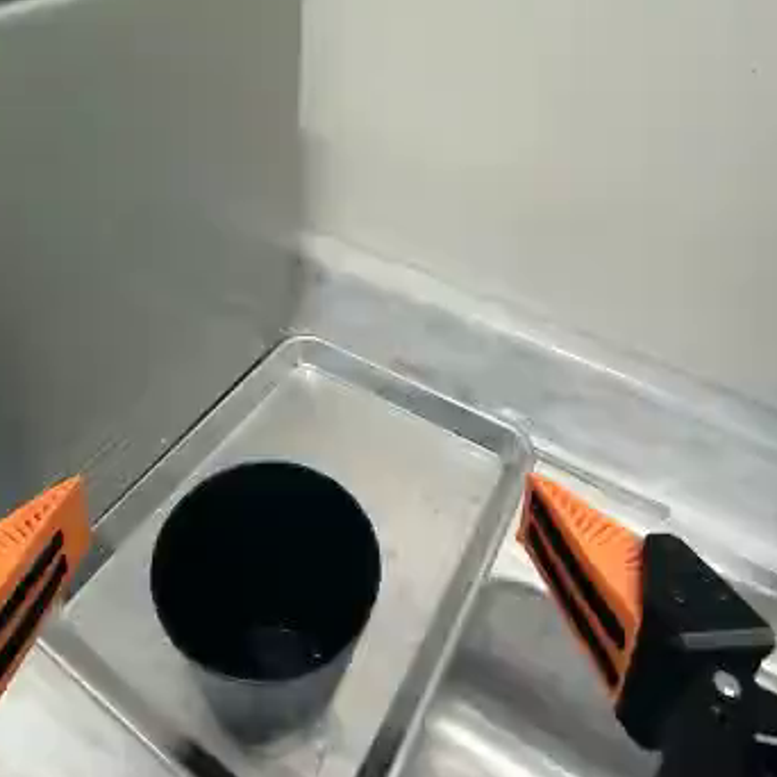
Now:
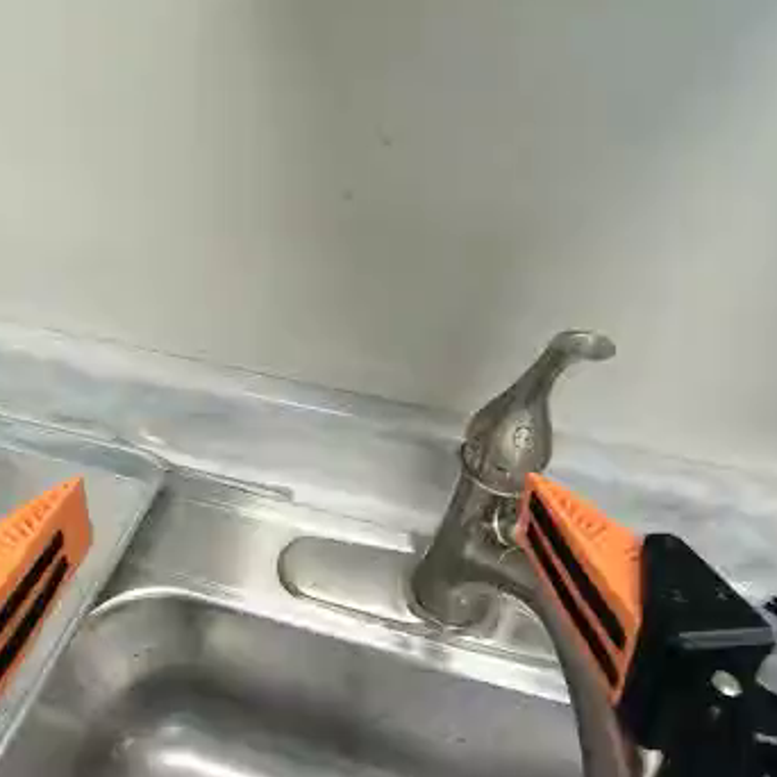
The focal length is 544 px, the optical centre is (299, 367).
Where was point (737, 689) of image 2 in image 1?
on the gripper
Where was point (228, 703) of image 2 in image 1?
[528, 701]
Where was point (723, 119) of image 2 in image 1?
out of view
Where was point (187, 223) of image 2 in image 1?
[686, 187]
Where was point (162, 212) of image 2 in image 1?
[658, 169]
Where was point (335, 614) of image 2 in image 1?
hidden
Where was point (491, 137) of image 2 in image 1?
out of view
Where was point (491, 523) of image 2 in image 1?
out of view
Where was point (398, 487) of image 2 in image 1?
out of view
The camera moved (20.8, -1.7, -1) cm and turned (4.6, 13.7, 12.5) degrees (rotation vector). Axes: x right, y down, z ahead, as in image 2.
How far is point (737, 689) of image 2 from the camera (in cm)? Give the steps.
Match in image 1: it moves with the camera, so can't triangulate
Estimated depth ≈ 10.3 cm
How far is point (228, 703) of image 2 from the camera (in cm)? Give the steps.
Match in image 1: (528, 701)
Lens distortion: small
With the camera's turn undone = (528, 701) rotated by (-4.6, -13.7, -12.5) degrees = (462, 690)
Parallax in x = 462 − 228 = 234 px
Pixels from centre = 462 − 299 = 163 px
Depth = (focal length × move right − pixels from centre × move ahead) ÷ parallax = (544 × 20.8 − 163 × (-1)) ÷ 234 = (11315.2 − (-163)) ÷ 234 = 11478.2 ÷ 234 = 49.1 cm
